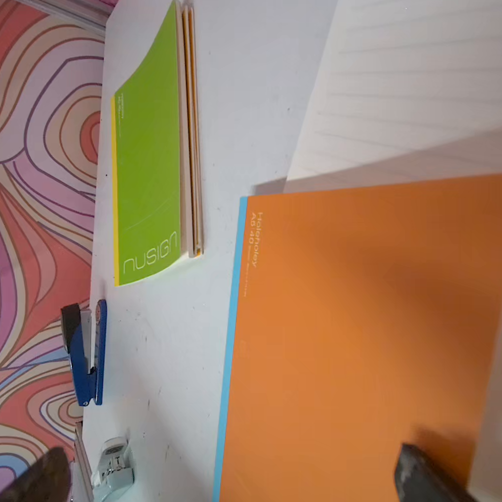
In the image seen by the wrist camera, must the arm shift upward or downward to aim at the green cover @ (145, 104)?

Head up to aim at the green cover.

In the image seen by the wrist camera, must the arm shift upward or downward to aim at the yellow strip?

Head up to aim at the yellow strip.

How far across, left or right, is the green cover from the jaws?

9.4 cm to the left or so.

Based on this wrist cam shot, is the yellow strip left of where the TCP is now?

Yes.

